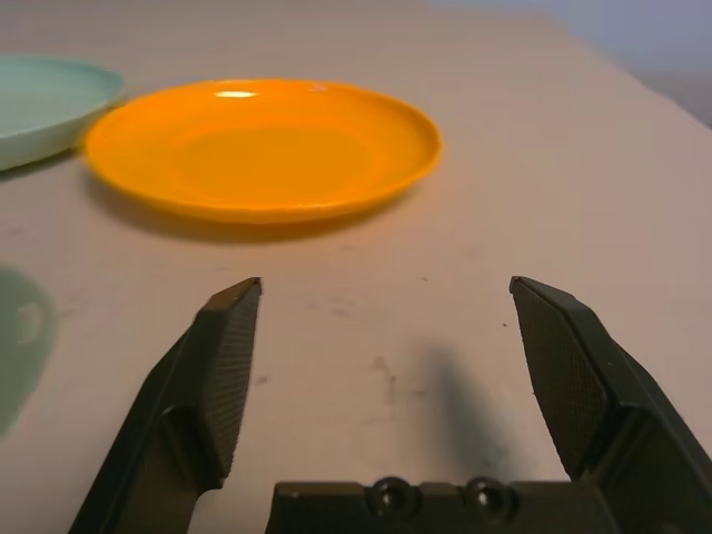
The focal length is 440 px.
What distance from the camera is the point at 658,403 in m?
0.076

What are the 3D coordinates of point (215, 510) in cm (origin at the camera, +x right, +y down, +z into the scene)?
(-3.7, 6.8, 12.0)

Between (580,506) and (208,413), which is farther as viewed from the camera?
(208,413)

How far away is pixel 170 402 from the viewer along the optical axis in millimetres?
78

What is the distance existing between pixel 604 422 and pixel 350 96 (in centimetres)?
28.1

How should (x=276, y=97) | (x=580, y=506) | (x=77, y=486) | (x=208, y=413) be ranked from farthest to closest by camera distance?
(x=276, y=97)
(x=77, y=486)
(x=208, y=413)
(x=580, y=506)

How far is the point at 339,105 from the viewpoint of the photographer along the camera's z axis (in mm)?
311

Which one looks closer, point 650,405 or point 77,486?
point 650,405

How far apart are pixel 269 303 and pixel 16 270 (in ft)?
0.375

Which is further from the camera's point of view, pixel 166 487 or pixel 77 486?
pixel 77 486

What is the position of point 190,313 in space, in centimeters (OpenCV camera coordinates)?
(-6.4, 1.9, 17.6)

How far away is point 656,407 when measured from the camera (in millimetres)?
75

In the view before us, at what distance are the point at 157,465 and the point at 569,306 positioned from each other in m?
0.091

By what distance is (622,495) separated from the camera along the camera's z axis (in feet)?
0.262

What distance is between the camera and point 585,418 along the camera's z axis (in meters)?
0.085

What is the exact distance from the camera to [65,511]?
117mm

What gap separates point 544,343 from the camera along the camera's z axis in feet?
0.349

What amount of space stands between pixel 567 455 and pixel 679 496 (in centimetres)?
2.4

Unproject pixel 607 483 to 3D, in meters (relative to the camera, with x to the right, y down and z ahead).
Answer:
(0.049, 0.041, 0.082)

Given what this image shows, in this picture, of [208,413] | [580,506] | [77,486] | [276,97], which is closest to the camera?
[580,506]

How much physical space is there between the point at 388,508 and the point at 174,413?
1.62 inches

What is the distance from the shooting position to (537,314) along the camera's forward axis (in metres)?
0.110

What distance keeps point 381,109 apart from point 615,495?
27.0 cm
